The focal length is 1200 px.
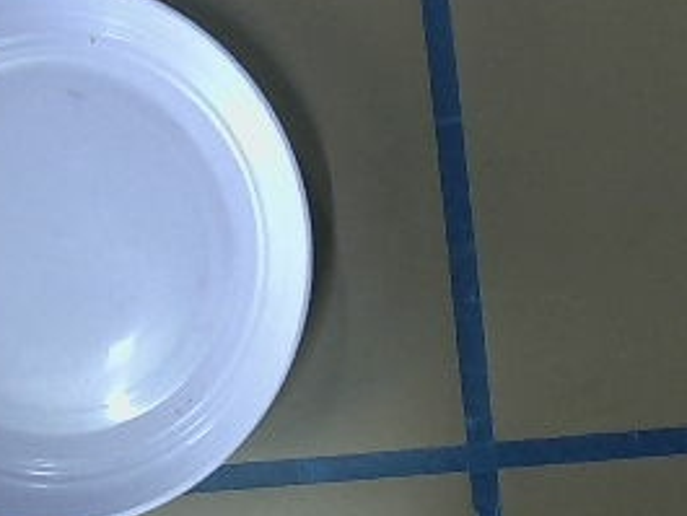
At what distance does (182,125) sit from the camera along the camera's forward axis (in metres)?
0.436

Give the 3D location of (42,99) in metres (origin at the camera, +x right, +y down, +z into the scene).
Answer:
(-0.111, -0.059, 0.438)

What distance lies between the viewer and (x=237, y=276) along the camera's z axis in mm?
436

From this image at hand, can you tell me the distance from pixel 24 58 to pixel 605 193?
0.215m

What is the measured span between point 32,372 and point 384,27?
0.182 metres

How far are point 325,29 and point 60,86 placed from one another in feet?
0.326

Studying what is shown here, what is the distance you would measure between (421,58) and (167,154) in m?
0.098

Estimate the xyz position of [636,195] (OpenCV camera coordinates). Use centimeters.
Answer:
(10.2, -2.2, 43.4)

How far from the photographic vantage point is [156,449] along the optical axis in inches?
17.01

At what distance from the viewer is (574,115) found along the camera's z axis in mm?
434

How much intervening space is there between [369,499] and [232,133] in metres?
0.143

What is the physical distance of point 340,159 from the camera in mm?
438

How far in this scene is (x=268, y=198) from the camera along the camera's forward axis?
429 mm

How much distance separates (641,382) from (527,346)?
0.041 m

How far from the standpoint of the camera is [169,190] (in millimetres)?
439

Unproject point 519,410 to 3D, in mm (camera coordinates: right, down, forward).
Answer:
(63, 55, 438)

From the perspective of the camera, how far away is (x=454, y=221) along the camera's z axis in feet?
1.433

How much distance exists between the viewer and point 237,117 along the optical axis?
427mm
